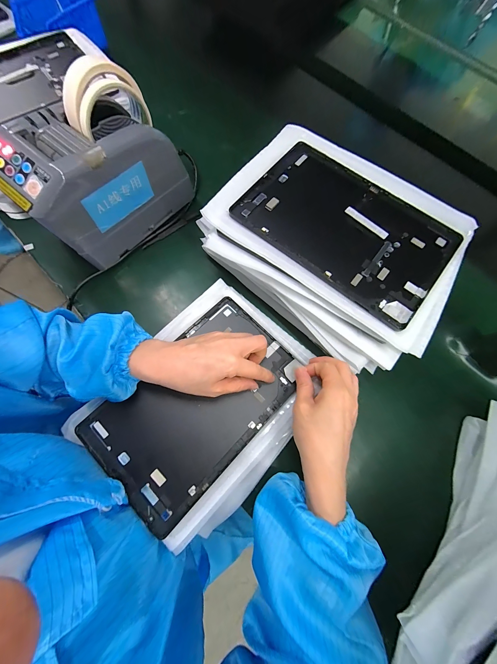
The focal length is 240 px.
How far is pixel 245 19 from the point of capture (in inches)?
23.05

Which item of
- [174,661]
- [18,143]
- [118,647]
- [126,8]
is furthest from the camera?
[126,8]

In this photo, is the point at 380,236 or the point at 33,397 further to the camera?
the point at 380,236

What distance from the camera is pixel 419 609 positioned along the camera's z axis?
198 mm

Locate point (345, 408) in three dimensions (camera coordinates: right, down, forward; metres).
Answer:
(0.097, 0.076, 0.243)

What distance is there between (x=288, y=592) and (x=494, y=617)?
147 mm

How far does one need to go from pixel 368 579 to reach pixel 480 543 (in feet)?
0.355

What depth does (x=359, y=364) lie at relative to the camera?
288mm

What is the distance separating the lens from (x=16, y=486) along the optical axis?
17.5cm

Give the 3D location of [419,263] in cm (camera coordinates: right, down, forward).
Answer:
(20.3, -8.2, 28.7)

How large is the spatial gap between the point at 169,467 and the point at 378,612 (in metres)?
0.251

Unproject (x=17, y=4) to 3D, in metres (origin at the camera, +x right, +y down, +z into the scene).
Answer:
(-0.447, -0.635, 0.464)

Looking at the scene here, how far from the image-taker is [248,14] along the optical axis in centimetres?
57.8

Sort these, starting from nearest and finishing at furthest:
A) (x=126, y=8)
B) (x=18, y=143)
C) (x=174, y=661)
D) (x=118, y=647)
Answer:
(x=118, y=647) < (x=174, y=661) < (x=18, y=143) < (x=126, y=8)

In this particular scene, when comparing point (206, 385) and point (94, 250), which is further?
point (94, 250)

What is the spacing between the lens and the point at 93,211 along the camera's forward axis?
0.284 metres

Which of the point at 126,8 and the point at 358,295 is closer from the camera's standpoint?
the point at 358,295

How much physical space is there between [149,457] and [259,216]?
317 mm

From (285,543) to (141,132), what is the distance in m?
0.461

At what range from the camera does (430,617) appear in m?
0.190

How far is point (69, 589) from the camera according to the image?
0.141 meters

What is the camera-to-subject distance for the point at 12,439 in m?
0.206

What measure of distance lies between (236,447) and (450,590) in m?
0.211
